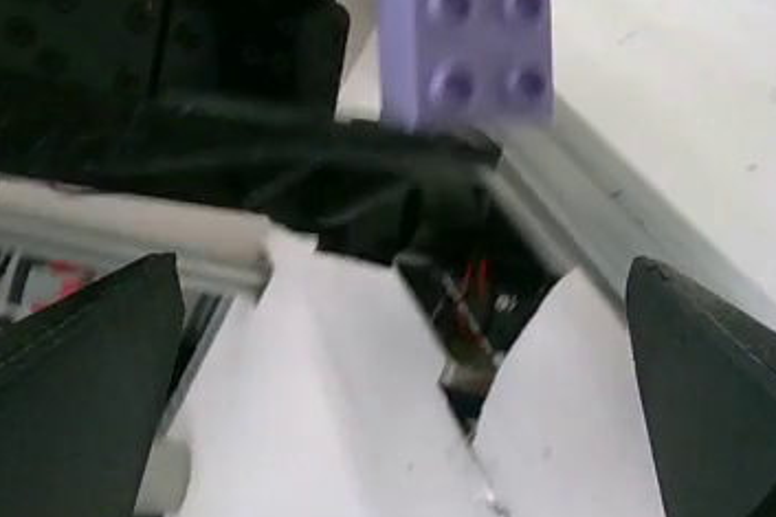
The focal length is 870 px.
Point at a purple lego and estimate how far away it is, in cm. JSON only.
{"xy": [464, 45], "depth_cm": 16.7}
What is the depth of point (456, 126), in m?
0.173
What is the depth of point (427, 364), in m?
0.647
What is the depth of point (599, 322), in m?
0.509
